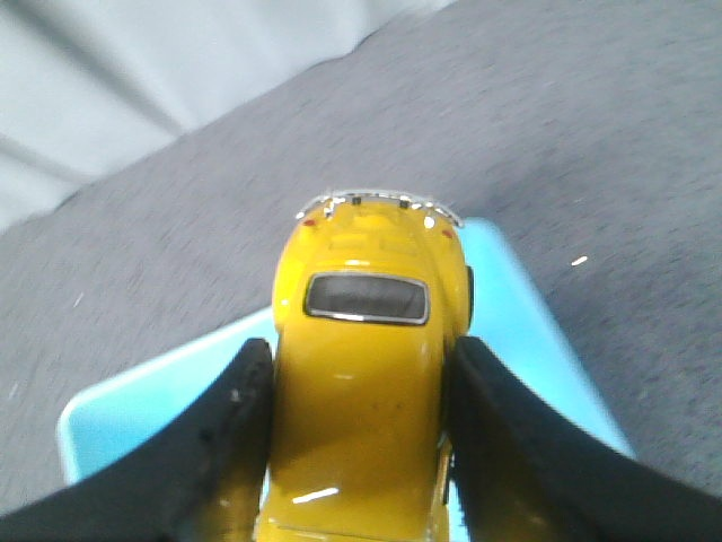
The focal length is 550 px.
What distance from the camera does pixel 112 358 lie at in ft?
1.28

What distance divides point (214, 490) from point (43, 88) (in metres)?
0.33

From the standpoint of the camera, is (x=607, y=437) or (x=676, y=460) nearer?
(x=607, y=437)

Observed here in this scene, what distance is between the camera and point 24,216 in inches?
17.10

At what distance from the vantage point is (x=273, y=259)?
391mm

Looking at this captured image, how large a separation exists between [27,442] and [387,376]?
38.0cm

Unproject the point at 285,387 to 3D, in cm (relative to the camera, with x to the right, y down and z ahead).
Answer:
(-1.5, 2.7, 10.7)

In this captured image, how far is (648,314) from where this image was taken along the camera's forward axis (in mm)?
332

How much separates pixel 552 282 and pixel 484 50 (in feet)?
0.59

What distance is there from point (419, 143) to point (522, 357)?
0.17 meters

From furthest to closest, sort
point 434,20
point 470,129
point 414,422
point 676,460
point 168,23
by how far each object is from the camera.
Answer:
1. point 434,20
2. point 470,129
3. point 168,23
4. point 676,460
5. point 414,422

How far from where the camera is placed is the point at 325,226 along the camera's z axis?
12.8 cm

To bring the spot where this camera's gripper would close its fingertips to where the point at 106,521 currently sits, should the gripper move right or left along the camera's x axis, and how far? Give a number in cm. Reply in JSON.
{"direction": "left", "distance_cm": 2.2}

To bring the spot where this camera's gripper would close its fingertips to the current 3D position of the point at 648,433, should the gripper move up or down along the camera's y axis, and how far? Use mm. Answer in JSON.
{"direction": "down", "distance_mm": 70}

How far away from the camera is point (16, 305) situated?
422mm

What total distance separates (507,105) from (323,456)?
1.114 ft

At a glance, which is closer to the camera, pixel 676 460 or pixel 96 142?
pixel 676 460

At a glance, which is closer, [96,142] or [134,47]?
[134,47]

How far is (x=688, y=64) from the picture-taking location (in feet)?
1.24

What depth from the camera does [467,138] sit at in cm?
39.2

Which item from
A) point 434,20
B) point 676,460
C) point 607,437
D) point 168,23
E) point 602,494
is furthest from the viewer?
point 434,20

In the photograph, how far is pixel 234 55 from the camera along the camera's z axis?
1.262 feet

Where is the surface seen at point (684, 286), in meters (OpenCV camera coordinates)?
(0.191, 0.022, 0.333)

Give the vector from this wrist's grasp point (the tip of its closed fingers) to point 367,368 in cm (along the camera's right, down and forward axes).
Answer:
(0.1, -1.0, -0.9)

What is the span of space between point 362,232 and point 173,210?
1.084 feet

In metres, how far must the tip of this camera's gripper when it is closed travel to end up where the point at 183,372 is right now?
0.18

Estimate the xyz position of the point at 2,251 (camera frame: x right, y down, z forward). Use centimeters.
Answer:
(-28.1, 0.2, 44.0)
